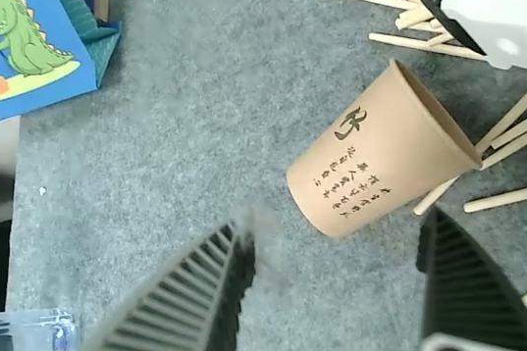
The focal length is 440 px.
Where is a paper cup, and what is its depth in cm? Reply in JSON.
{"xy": [395, 146], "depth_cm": 21.3}
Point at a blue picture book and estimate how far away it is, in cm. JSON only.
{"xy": [43, 49], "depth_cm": 40.8}
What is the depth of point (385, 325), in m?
0.26
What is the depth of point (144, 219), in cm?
37.0
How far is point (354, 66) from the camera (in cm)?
30.8
